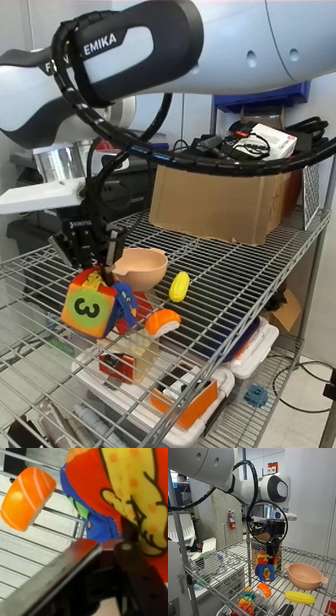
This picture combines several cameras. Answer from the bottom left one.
The orange sushi toy near (28, 498) is roughly 0.031 meters across.
In the real world, the longest dimension of the orange sushi toy near (28, 498) is about 0.055 meters.
The depth at the orange sushi toy near (28, 498) is 0.227 meters.
